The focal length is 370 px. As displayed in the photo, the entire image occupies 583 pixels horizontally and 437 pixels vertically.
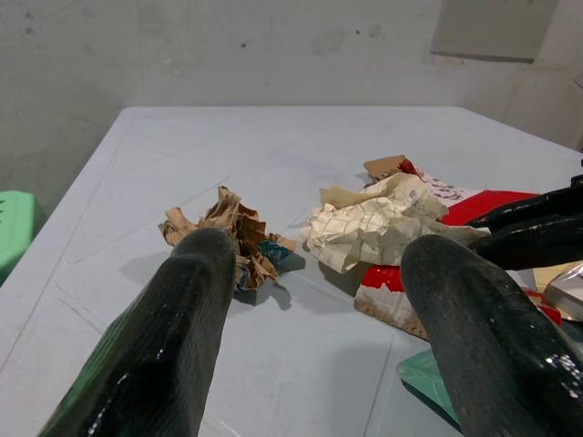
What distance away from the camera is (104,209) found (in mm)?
337

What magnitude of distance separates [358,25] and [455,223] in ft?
2.206

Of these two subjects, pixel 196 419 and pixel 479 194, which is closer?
pixel 196 419

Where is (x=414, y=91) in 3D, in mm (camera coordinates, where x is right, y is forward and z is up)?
(280, 870, 293)

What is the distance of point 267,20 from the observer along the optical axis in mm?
775

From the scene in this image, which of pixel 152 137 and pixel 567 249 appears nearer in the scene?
pixel 567 249

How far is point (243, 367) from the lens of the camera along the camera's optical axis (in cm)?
19.6

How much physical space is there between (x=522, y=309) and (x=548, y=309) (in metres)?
0.215

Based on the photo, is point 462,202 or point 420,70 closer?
point 462,202

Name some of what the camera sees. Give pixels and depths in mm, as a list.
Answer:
- brown paper wad [233,227]: 235 mm

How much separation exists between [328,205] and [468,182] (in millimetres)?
253

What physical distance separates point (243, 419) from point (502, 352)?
0.476ft

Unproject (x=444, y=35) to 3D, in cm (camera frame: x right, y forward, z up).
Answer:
(33.9, 84.0, 41.0)

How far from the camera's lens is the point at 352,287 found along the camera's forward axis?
0.843 feet

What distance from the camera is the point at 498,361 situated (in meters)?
0.062

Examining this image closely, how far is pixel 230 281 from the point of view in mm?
99

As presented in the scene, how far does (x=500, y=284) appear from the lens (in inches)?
2.79

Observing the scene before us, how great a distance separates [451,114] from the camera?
0.835 metres
